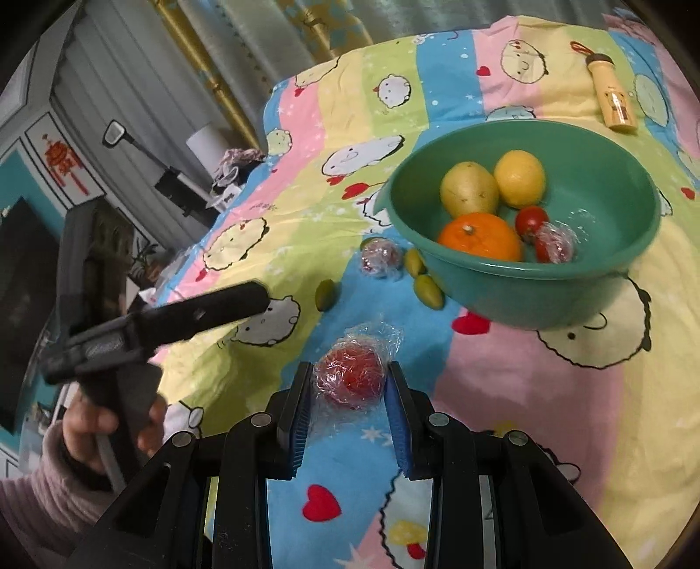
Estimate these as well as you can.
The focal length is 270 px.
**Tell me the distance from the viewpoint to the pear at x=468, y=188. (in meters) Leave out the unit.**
0.194

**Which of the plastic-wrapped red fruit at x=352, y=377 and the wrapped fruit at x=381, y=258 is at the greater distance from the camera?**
wrapped fruit

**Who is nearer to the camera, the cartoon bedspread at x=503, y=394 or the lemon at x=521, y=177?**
cartoon bedspread

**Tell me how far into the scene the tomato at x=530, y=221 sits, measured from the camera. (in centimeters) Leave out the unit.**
17.0

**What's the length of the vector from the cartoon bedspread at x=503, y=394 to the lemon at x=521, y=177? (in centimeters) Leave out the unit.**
18.1

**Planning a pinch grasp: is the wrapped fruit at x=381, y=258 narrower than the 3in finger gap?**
Yes.

